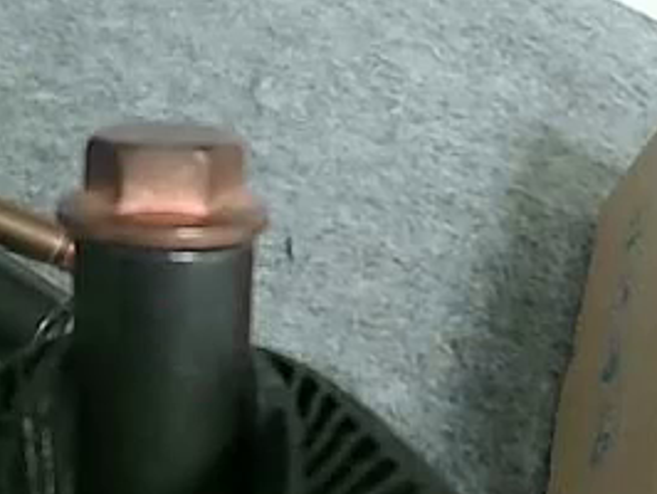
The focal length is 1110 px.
what depth is the dark sleeve @ <159, 391> at
Tell me briefly.
About 0.11 m.
Which sits further from the lens, the copper bolt @ <166, 181> or the surface at <517, 176>? Tell me briefly.
Farther: the surface at <517, 176>
Measure the straight-line distance from the copper bolt @ <166, 181> to the dark sleeve @ <159, 391>. Answer in a sentence.
That's roughly 0.02 m.
Find the distance between the surface at <418, 302> and the camera. Tell me briefly.
Depth: 0.28 m.
Any idea how far the surface at <243, 38> is from the surface at <25, 421>? Tell me briefly.
Roughly 0.24 m in a straight line.
Which one is closer to the lens, the surface at <638, 411> or the surface at <243, 38>, in this image? Tell me briefly.
The surface at <638, 411>, by the look of it.
